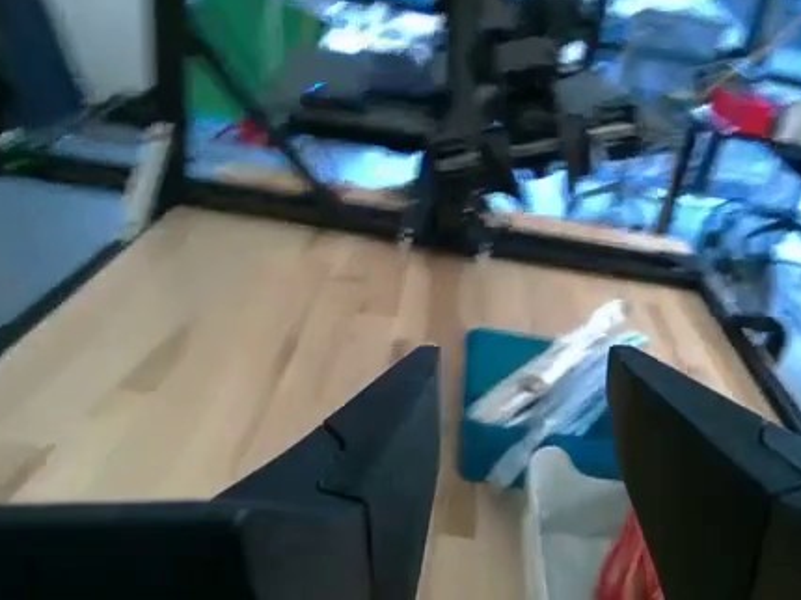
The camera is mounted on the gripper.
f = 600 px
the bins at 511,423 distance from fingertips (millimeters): 343
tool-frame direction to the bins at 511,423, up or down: down
